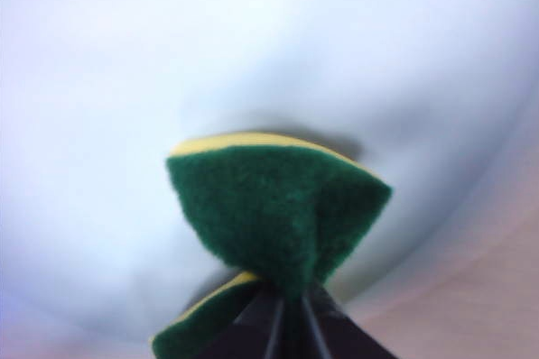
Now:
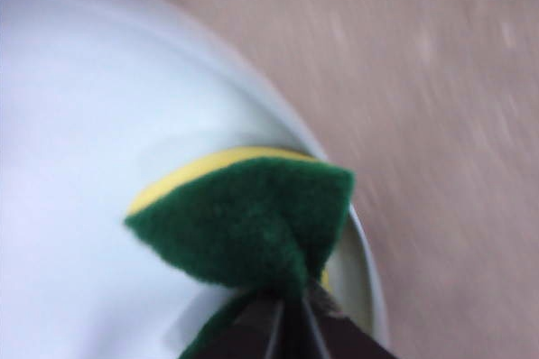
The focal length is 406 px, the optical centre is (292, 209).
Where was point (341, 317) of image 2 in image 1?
on the gripper
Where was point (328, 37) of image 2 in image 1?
out of view
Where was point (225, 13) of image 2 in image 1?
out of view
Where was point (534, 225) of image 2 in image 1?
out of view
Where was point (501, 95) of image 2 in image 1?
out of view
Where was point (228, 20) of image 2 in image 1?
out of view
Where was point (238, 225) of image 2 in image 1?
moved
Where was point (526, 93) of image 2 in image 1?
out of view
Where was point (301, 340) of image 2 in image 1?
on the gripper
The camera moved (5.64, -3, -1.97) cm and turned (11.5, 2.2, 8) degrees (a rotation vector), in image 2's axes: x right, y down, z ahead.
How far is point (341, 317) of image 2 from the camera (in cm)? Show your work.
In image 1: it moves with the camera, so can't triangulate
Depth by eye ≈ 10.2 cm
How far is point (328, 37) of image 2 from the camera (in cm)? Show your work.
In image 1: out of view, so can't triangulate
Depth by eye ≈ 31.7 cm
